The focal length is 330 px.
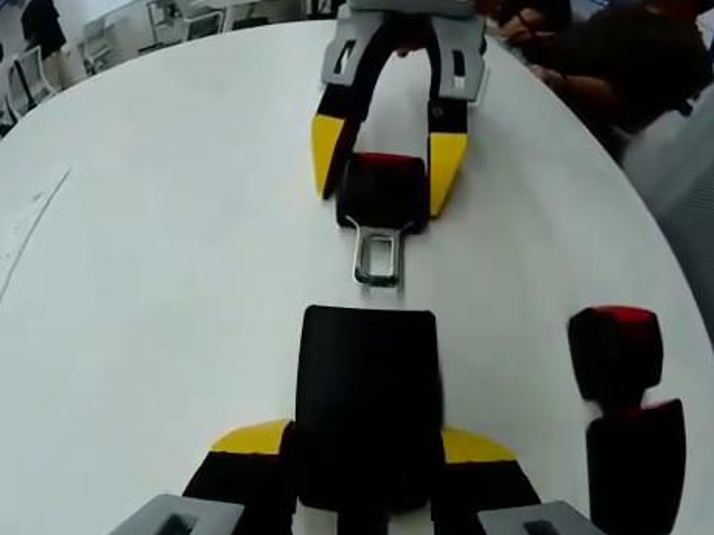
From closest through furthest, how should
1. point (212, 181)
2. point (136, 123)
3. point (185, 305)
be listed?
point (185, 305) < point (212, 181) < point (136, 123)

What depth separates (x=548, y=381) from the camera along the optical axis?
13.2 cm

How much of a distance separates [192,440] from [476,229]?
18.7cm

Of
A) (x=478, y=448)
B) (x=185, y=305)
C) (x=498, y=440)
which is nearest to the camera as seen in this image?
(x=478, y=448)

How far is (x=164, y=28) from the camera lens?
2.36 m

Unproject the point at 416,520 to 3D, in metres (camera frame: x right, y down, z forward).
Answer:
(0.023, 0.100, 0.101)

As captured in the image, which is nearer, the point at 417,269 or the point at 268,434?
the point at 268,434

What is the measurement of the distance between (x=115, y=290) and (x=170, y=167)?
114 millimetres

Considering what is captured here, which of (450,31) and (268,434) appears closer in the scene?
(268,434)

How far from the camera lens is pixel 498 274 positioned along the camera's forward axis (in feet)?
0.55

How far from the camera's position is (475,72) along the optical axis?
0.16m

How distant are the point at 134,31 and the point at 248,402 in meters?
4.04

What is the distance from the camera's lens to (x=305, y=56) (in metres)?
0.35

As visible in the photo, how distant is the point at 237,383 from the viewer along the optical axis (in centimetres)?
13.4

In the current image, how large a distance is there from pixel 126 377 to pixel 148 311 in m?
0.04

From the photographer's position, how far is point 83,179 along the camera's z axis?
22.8 cm

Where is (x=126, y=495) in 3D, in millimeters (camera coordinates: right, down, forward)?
(-108, 106, 97)

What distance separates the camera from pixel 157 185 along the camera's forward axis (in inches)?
8.35

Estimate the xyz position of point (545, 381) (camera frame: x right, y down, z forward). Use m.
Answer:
(0.090, 0.054, 0.132)

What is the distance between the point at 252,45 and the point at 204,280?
0.43m

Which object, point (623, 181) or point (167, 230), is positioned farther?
point (623, 181)

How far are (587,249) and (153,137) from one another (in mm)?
374

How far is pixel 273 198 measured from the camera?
0.653 feet
